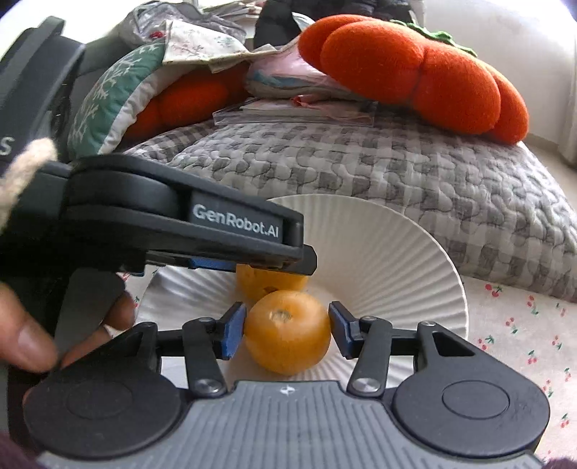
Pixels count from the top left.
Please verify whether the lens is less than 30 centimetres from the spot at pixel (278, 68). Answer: No
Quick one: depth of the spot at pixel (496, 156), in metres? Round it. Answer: Somewhere near 0.22 metres.
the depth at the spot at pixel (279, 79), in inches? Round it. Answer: Approximately 16 inches.
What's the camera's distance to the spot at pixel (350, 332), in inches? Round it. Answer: 4 inches, roughly.
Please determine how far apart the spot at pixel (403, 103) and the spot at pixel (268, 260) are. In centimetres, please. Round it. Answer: roughly 28 centimetres
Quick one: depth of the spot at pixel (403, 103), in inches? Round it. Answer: The camera is 10 inches from the spot at pixel (403, 103).
